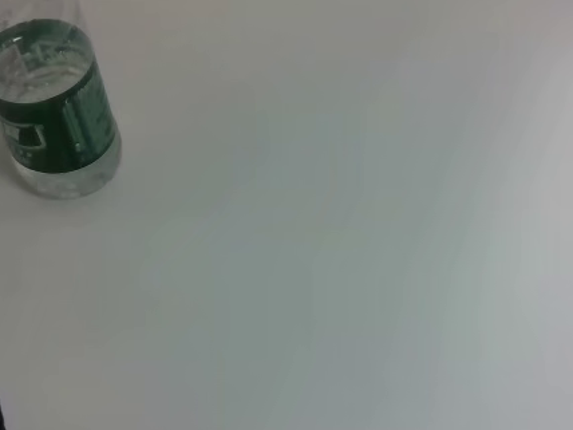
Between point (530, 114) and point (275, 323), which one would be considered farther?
point (530, 114)

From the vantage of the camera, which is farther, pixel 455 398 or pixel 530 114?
pixel 530 114

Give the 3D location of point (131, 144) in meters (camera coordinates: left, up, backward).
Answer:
(0.087, 0.040, -0.469)

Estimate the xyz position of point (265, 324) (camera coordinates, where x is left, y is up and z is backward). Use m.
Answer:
(0.010, -0.053, -0.392)

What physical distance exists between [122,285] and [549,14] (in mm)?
352

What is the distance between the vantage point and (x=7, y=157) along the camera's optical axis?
1.518 feet

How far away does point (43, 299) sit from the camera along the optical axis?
15.64 inches

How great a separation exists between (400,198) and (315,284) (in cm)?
7.7

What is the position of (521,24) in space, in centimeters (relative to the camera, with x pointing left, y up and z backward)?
(-15.9, 12.8, -55.6)

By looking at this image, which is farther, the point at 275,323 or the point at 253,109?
the point at 253,109

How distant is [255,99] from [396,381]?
0.669 ft

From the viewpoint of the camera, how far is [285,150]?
0.470 metres

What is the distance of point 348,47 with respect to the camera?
533 mm

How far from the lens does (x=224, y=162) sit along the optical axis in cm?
46.2

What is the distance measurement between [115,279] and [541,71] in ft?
0.988

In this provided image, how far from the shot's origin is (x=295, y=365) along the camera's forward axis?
0.378 metres

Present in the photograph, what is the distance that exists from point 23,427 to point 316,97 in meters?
0.256

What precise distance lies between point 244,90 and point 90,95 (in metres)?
0.116

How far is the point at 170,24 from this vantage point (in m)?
0.541

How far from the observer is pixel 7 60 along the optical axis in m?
0.381

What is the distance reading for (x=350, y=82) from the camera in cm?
51.1
